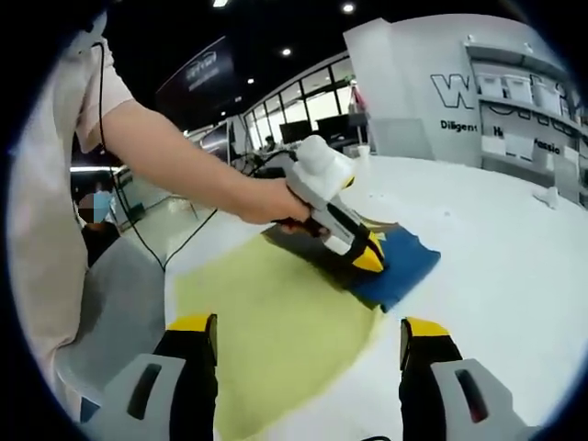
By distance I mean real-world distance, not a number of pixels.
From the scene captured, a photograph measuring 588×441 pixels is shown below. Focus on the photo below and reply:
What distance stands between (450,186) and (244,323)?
0.677 meters

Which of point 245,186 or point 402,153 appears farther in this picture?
point 402,153

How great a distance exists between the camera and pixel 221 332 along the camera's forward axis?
23.6 cm

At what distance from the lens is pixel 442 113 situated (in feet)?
5.365

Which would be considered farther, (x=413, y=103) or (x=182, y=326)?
(x=413, y=103)

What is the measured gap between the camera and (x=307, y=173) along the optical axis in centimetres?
22.6

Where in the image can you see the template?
[276,340]

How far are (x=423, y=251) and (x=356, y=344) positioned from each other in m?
0.195

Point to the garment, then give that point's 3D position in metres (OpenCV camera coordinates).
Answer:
(404, 266), at (0.151, 0.055, 0.266)

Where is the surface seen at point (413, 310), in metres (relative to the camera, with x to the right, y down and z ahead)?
(0.136, 0.100, 0.201)

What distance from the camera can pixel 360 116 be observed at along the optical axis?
2281 mm

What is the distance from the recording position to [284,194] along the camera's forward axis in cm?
24.7

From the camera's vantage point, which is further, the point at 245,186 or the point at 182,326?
the point at 245,186

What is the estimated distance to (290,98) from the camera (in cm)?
418.8

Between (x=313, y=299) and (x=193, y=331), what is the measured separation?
0.665ft

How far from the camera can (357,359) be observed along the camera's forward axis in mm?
170

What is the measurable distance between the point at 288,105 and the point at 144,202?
497.1 cm

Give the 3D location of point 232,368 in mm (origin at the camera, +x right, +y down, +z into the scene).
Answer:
(-88, 169, 182)

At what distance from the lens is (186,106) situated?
0.678 metres
